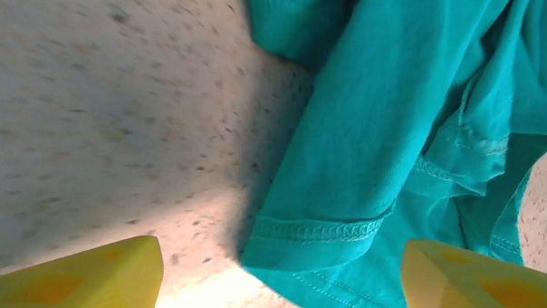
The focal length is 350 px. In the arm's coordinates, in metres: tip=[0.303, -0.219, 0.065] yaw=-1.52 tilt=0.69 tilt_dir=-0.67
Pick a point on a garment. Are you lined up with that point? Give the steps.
Garment: at (422, 13)
Where the gripper would land, going straight down: (217, 215)
Error right in the picture ≈ 0.051 m
Error up in the picture ≈ 0.073 m
Picture right, in the arm's axes = (cos(yaw), sin(yaw)) = (cos(-1.52), sin(-1.52)) = (0.051, -0.999)
Picture up, in the arm's axes = (-sin(yaw), cos(yaw)) = (0.999, 0.051)
Move = error right × picture right + error up × picture up = 0.051 × (0.051, -0.999) + 0.073 × (0.999, 0.051) = (0.076, -0.047) m
Target = tip + move = (0.303, -0.219) + (0.076, -0.047) = (0.379, -0.266) m
Distance to move = √(0.076² + (-0.047)²) = 0.089 m
Lined up (within 0.02 m)? 0.089 ≥ 0.02, so no
